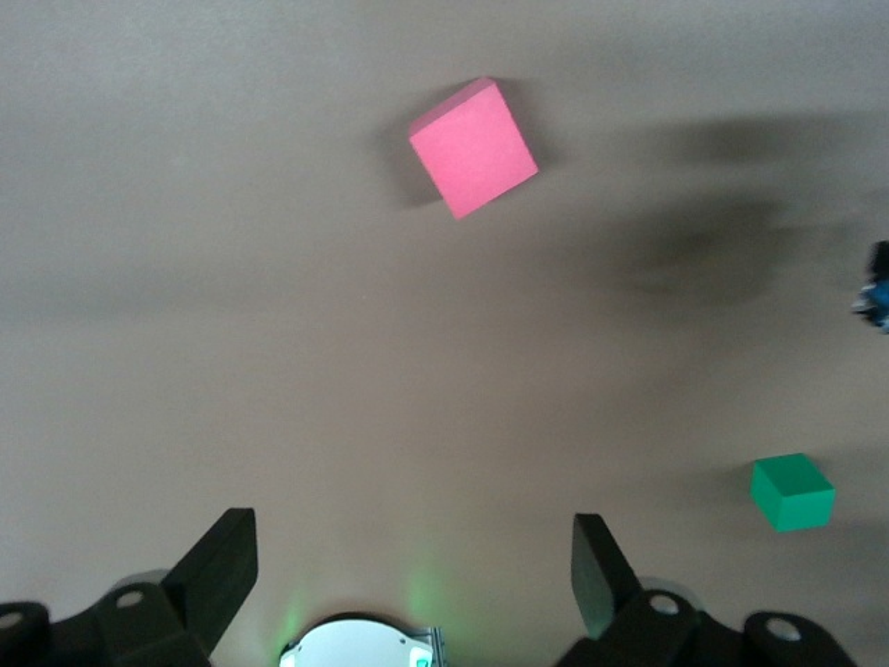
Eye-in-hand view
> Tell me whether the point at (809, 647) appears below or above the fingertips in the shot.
Below.
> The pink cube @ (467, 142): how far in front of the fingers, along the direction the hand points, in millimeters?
Approx. 176 mm.
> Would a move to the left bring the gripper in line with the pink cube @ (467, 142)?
No.
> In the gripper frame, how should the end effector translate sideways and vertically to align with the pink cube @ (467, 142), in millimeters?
Right 21 mm, up 167 mm.
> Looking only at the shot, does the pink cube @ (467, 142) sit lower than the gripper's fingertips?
No.
